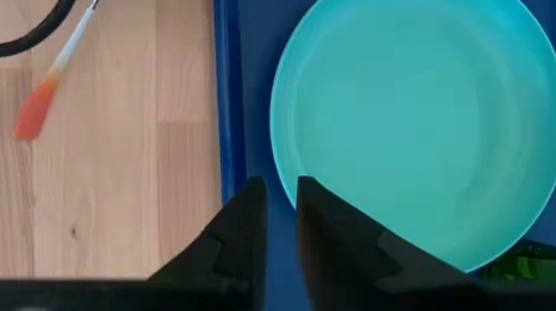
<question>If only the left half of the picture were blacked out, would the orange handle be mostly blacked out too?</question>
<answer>yes</answer>
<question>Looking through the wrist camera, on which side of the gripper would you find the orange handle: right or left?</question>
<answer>left</answer>
